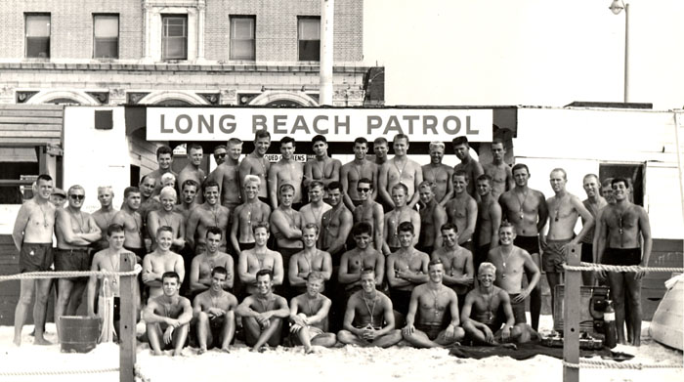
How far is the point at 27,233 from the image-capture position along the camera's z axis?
962cm

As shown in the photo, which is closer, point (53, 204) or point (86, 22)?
point (53, 204)

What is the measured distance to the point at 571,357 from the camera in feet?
20.3

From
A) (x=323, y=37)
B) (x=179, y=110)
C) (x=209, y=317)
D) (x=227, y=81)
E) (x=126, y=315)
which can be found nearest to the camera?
(x=126, y=315)

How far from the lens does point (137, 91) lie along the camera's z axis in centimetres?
3128

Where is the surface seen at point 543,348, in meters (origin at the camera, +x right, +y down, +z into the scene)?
(2.06, 1.61, 8.85)

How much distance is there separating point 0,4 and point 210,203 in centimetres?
2612

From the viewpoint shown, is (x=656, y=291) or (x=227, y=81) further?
(x=227, y=81)

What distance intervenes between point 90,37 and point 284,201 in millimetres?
24615

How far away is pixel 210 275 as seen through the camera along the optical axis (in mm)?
9352

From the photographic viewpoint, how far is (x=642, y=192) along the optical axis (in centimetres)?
1412

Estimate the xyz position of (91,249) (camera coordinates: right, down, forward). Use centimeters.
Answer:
(-290, 68, 1002)

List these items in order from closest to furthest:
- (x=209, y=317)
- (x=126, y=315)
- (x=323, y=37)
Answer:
(x=126, y=315), (x=209, y=317), (x=323, y=37)

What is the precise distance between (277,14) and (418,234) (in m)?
23.6

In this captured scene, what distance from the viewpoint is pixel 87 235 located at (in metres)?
9.75

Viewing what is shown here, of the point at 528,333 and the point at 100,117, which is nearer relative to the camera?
the point at 528,333

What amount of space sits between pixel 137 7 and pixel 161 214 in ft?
79.1

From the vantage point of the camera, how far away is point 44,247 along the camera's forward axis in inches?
382

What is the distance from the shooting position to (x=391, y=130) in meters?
13.0

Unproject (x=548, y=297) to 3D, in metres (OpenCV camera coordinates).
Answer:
(3.12, 1.61, 13.09)

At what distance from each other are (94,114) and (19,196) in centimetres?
1226

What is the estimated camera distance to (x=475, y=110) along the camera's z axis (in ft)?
42.0

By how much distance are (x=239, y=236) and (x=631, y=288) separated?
4.42 meters
